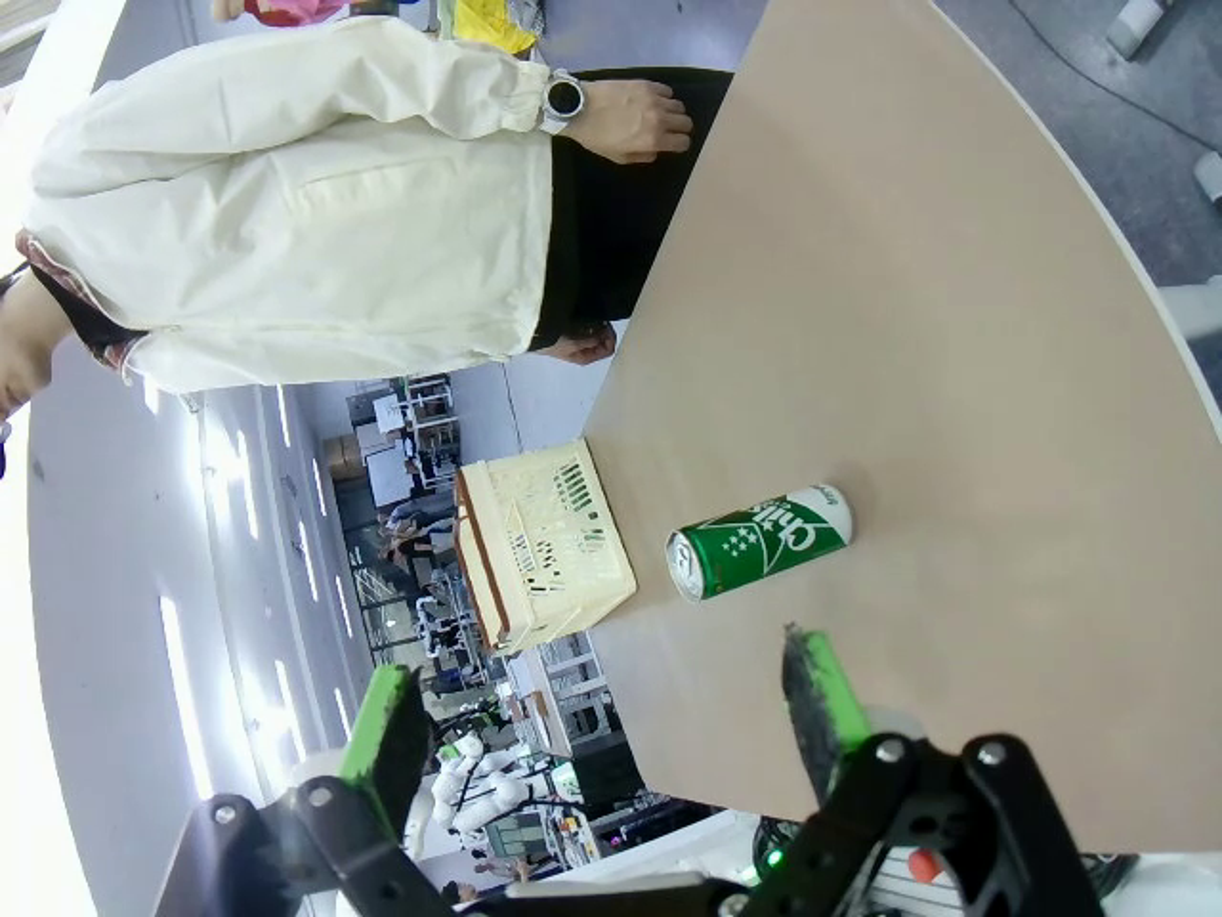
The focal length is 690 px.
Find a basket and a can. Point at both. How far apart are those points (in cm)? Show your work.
Basket: at (539, 541), depth ~ 98.1 cm
Can: at (758, 541), depth ~ 46.2 cm
Offset in the image plane ~ 21.0 cm
Depth offset = 98.1 - 46.2 = 51.9 cm
Straight-line distance = sqrt(offset in the image plane**2 + depth offset**2) = sqrt(21.0**2 + 51.9**2) = 56.0 cm
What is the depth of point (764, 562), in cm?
46.6
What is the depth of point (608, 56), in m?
2.496
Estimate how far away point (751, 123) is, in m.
0.483
